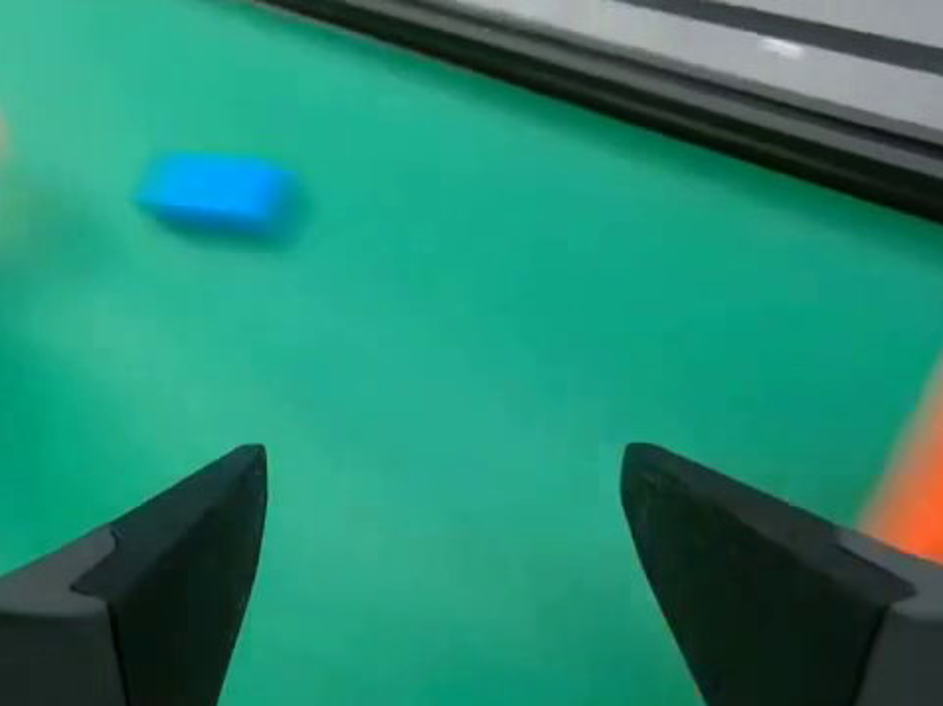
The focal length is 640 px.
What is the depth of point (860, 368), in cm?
19.5
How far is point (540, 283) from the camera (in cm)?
23.7
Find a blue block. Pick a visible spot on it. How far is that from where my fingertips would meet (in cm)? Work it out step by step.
Where the fingertips would meet: pixel (442, 468), depth ≈ 10.9 cm
Blue block: pixel (208, 190), depth ≈ 28.2 cm
Ahead = object depth - fingertip depth = 28.2 - 10.9 = 17.3 cm
Right of the fingertips ≈ -8.7 cm
Down from the fingertips ≈ -9.3 cm
Straight-line distance = sqrt(ahead^2 + right^2 + down^2) = sqrt(17.3^2 + (-8.7)^2 + (-9.3)^2) = 21.5 cm
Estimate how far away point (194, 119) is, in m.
0.332
